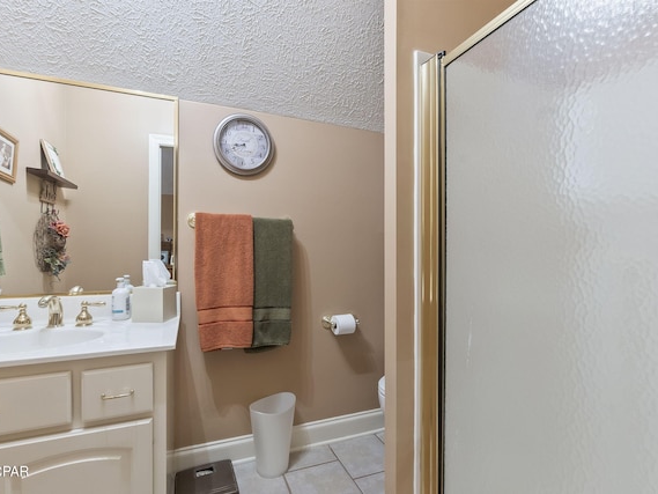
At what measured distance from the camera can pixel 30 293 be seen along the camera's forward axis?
49.9 inches

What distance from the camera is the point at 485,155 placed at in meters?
0.89

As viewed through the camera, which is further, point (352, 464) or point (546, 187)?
point (352, 464)

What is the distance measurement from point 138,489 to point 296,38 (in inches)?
70.2

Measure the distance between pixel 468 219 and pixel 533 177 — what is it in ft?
0.65

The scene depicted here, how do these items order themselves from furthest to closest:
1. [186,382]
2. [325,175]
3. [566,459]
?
[325,175], [186,382], [566,459]

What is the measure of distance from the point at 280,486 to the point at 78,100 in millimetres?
1904

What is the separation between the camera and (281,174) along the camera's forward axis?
170 centimetres

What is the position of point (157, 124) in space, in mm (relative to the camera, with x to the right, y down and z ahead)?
(-789, -563, 1455)

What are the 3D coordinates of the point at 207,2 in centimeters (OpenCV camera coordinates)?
(-47, -94, 123)

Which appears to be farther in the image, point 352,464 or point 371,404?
point 371,404

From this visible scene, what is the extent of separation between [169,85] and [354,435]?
2.06 meters

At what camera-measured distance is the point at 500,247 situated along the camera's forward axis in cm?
85

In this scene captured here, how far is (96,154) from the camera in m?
1.36

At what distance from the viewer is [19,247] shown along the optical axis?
1.25 metres

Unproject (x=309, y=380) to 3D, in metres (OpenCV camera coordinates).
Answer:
(-0.11, 0.73, 1.77)

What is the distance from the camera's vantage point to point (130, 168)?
142cm

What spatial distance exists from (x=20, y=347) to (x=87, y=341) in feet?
0.93

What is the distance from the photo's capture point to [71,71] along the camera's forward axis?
1308 mm

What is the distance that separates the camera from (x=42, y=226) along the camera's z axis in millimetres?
1285

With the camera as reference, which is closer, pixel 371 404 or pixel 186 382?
pixel 186 382

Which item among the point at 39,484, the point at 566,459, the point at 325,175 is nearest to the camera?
the point at 566,459

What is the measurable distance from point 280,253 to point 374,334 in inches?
30.2
